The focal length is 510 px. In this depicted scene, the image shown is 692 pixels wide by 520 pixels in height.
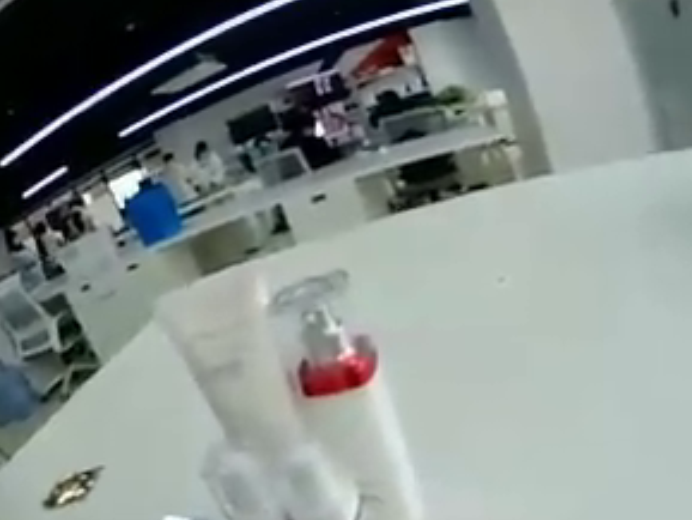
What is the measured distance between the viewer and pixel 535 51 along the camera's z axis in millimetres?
2392

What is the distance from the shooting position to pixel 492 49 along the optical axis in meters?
2.723

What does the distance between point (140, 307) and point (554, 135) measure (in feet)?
8.410

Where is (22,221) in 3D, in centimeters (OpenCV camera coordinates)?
(-352.2, -60.7, 477.3)

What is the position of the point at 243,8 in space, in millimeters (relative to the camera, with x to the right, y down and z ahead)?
(-831, -2412, 4238)

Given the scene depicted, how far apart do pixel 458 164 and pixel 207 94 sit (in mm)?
3416

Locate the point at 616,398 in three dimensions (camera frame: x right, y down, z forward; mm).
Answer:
(207, 89, 328)

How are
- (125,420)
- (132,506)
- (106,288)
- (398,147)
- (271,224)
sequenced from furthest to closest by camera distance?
(271,224)
(398,147)
(106,288)
(125,420)
(132,506)

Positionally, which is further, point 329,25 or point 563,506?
point 329,25

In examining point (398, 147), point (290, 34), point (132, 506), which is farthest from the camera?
point (290, 34)

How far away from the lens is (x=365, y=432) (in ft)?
0.770

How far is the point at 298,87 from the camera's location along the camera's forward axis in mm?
5014

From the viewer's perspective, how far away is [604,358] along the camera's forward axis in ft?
1.258

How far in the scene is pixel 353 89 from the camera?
16.788 feet

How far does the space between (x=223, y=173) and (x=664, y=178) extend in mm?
4956

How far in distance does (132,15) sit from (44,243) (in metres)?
2.614

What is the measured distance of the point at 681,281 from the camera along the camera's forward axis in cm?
45.9

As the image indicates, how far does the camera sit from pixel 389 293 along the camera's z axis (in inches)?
27.46

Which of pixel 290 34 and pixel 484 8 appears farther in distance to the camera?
pixel 290 34

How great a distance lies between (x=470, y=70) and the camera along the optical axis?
5.424 m

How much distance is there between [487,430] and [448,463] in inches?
1.69

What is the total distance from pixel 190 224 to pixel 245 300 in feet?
9.647

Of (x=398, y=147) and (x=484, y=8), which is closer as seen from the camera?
(x=484, y=8)
